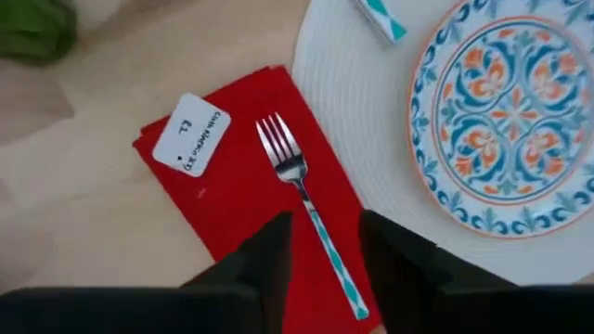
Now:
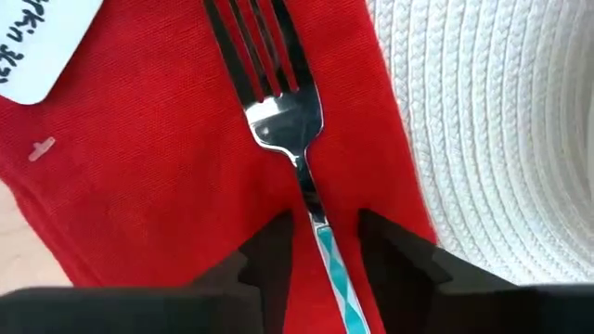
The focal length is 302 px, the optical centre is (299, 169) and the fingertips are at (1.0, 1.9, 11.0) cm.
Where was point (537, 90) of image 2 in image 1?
[396, 153]
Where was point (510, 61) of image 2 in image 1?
[377, 141]
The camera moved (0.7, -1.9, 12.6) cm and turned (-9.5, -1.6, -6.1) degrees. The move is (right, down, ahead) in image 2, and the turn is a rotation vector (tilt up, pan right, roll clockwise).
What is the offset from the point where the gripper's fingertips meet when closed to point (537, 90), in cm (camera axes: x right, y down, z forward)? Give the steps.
In image 1: (396, 153)
Lens distortion: small
Without the rotation = (396, 153) rotated by (9.5, 1.6, 6.1) degrees = (411, 113)
Shift in x = 411 − 537 = -126 px
Pixels from centre = 411 − 299 = 112 px
Depth = (focal length × move right − pixels from centre × move ahead) / shift = (302 × 0.7 − 112 × 12.6) / (-126) = (211.4 − 1411.2) / (-126) = -1199.8 / (-126) = 9.5 cm
Right of the camera = (x − centre x) × depth / focal length = (537 − 299) × 9.5 / 302 = 7.5 cm
Down from the camera = (y − centre y) × depth / focal length = (90 − 169) × 9.5 / 302 = -2.5 cm
From the fingertips = (right, down, depth) − fingertips = (7.5, -2.5, 9.5) − (1.0, 1.9, 11.0) = (6.5, -4.4, -1.5) cm
Between the fingers? no
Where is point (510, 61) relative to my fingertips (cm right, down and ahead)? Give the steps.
In image 1: (377, 141)
Lens distortion: small
Without the rotation = (377, 141) rotated by (9.5, 1.6, 6.1) degrees = (394, 98)
Shift in x = 394 − 510 = -116 px
Pixels from centre = 394 − 299 = 95 px
Depth = (focal length × move right − pixels from centre × move ahead) / shift = (302 × 0.7 − 95 × 12.6) / (-116) = (211.4 − 1197) / (-116) = -985.6 / (-116) = 8.5 cm
Right of the camera = (x − centre x) × depth / focal length = (510 − 299) × 8.5 / 302 = 5.9 cm
Down from the camera = (y − centre y) × depth / focal length = (61 − 169) × 8.5 / 302 = -3.0 cm
From the fingertips = (right, down, depth) − fingertips = (5.9, -3.0, 8.5) − (1.0, 1.9, 11.0) = (4.9, -4.9, -2.5) cm
Between the fingers? no
